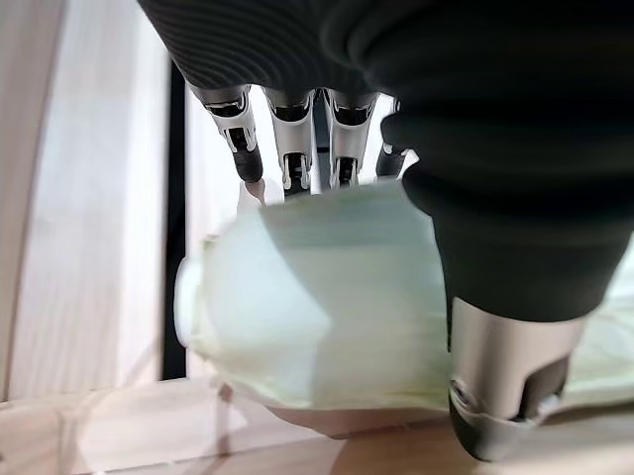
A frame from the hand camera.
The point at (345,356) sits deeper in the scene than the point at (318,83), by 3 centimetres.
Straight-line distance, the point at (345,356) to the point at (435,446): 5 centimetres.
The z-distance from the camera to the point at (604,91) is 4 centimetres.
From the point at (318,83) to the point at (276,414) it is 12 centimetres.
